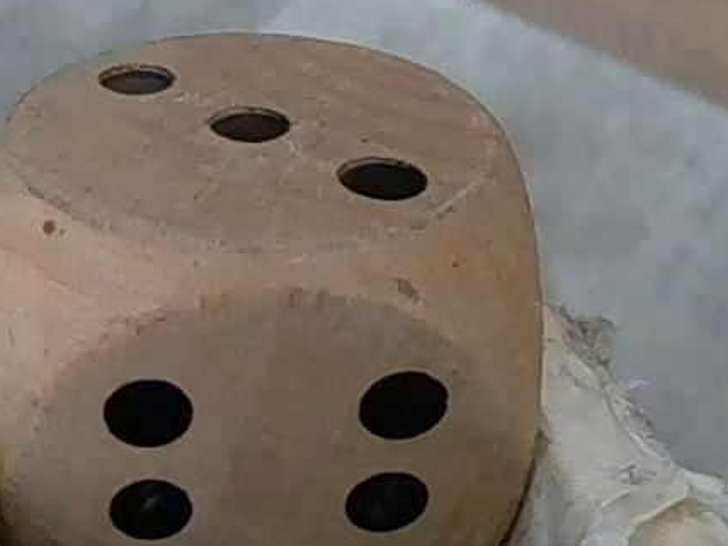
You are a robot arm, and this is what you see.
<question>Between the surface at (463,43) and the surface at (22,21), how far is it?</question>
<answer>43.1 cm</answer>
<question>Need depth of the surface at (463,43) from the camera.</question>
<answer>109.8 cm</answer>
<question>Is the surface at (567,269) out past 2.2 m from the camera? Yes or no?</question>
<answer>no</answer>
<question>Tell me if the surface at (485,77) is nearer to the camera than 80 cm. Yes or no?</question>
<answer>no</answer>
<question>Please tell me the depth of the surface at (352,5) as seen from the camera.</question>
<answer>112.3 cm</answer>
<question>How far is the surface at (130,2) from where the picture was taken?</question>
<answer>111.0 cm</answer>
